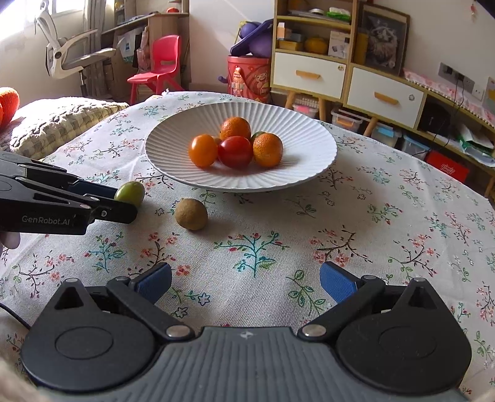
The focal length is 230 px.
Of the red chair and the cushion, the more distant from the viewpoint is the red chair.
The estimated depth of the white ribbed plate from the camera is 0.224 m.
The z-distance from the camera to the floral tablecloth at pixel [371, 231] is 0.196 m.
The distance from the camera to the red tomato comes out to 0.229 m.
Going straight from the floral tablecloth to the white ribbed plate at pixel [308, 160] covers 0.095 m.
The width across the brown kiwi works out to 0.027 m.
